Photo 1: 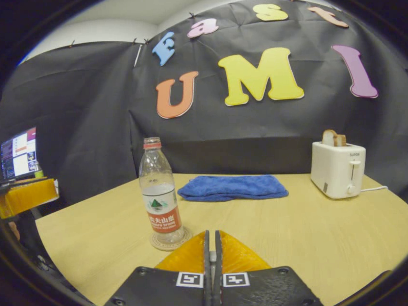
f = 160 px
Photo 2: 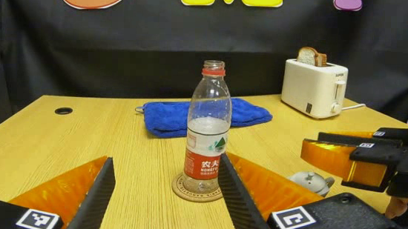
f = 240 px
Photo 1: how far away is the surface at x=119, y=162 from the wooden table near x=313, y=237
105.5 cm
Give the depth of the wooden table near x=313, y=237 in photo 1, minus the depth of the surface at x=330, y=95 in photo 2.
-36.7 cm
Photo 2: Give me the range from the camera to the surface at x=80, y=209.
9.2 cm
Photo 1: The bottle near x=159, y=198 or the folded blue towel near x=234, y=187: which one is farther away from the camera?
the folded blue towel
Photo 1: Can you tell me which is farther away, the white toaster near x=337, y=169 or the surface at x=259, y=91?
the surface at x=259, y=91
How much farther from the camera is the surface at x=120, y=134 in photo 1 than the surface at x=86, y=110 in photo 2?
31.9 cm
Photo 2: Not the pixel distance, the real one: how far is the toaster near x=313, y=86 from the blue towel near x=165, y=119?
40.1 cm
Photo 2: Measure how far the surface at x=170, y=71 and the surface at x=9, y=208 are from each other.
68.2 cm
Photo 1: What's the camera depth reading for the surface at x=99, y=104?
91.9 cm
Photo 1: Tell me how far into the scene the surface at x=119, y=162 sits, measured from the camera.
92.6 cm
